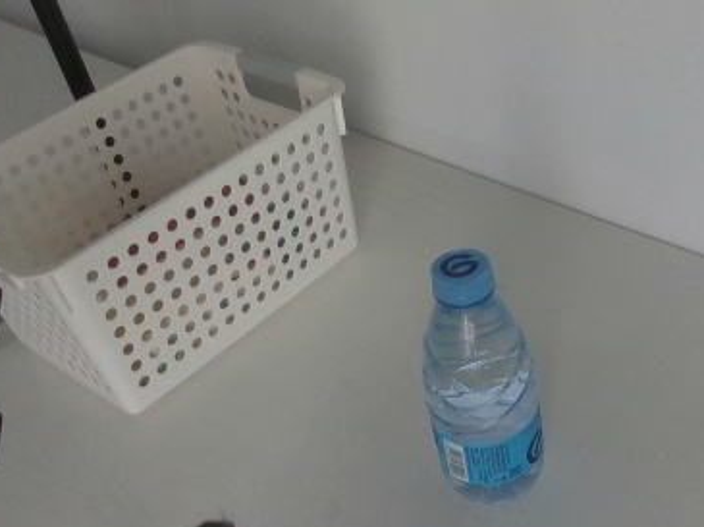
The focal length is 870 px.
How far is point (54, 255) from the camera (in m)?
0.699
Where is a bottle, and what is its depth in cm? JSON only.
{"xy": [483, 379], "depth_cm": 45.5}
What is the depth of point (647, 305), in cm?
64.4
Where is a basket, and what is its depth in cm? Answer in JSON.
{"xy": [151, 221], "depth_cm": 54.8}
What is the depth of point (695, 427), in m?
0.551
